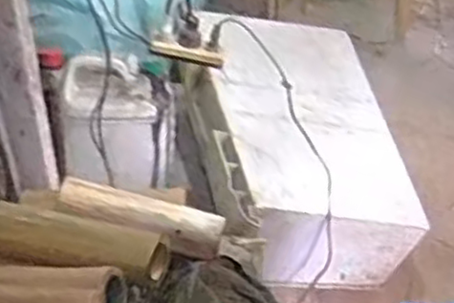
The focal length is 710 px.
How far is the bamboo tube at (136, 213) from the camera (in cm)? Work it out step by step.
Edge pixels: (59, 191), (220, 240)
Actual size: about 18.0 cm
Size in pixels = sqrt((220 - 59)^2 + (240 - 191)^2) = 168 px
Distance from the camera = focal length * actual size / size in pixels = 710 * 18.0 / 168 = 76.1 cm
